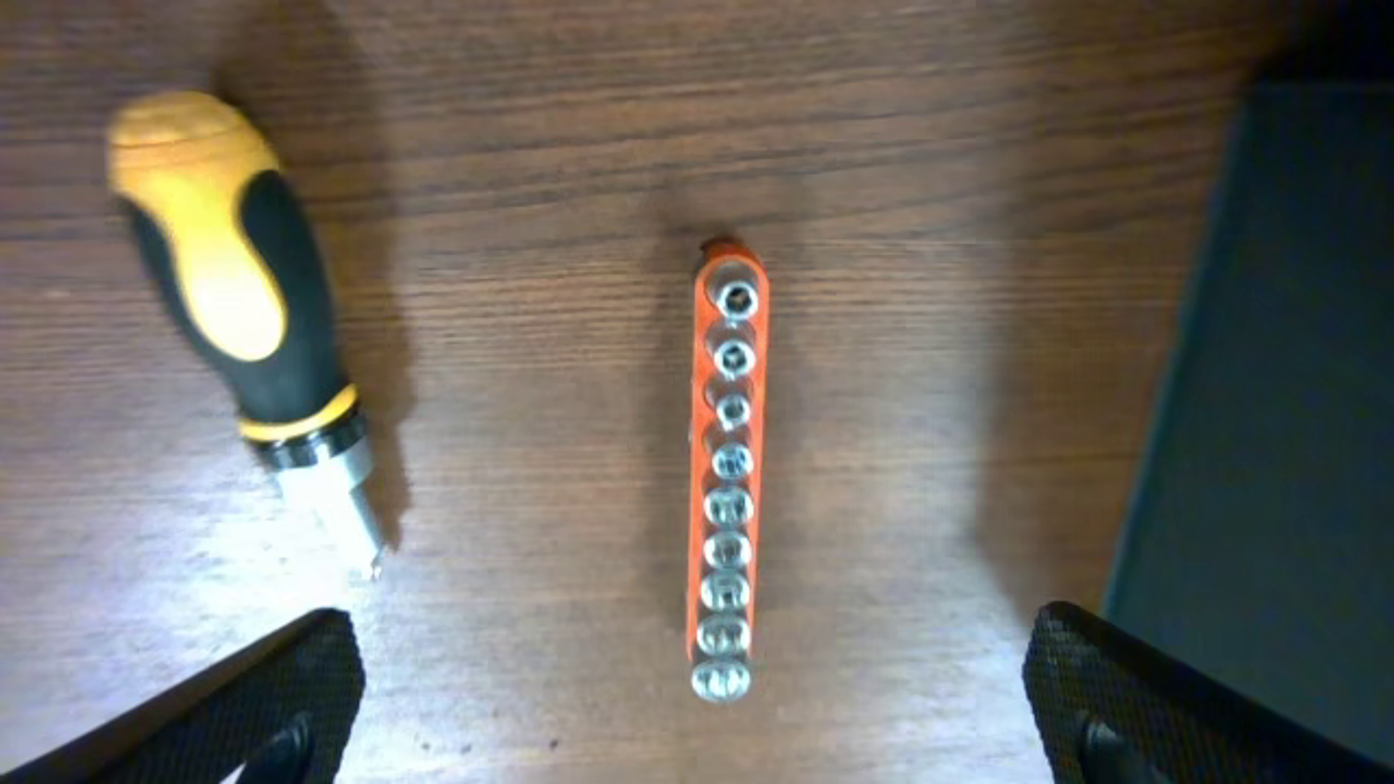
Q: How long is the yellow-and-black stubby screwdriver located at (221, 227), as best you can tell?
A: About 11.3 cm.
